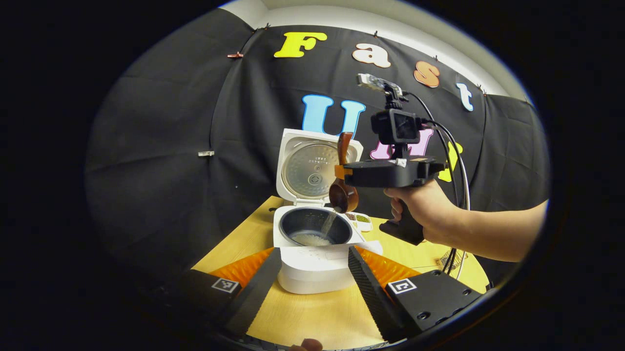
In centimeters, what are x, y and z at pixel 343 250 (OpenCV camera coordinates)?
(6.0, 16.1, 27.0)

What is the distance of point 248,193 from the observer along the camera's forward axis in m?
0.871

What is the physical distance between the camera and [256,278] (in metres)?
0.082

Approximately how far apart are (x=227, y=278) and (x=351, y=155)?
430 millimetres

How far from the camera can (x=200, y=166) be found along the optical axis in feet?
2.257

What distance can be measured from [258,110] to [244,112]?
8.6cm

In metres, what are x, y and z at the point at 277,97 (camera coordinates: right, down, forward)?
(-0.192, -0.494, 0.729)

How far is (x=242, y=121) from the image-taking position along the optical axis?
2.471 ft

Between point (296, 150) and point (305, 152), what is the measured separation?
2.8cm

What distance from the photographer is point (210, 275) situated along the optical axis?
0.067 meters

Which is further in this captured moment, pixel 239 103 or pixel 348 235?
pixel 239 103

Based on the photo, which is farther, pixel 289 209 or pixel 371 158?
pixel 371 158

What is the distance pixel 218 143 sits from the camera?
2.436 ft

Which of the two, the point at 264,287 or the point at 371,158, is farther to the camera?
the point at 371,158

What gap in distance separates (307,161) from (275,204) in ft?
1.430

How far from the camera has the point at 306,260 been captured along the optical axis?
23.0 cm

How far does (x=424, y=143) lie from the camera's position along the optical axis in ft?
2.312

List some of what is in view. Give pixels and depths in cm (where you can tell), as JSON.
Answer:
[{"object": "wooden spoon", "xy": [343, 192]}, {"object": "white rice cooker", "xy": [312, 265], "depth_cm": 22.2}, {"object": "wooden table", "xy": [317, 317]}, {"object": "dark inner pot", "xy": [314, 227], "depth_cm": 49.9}]
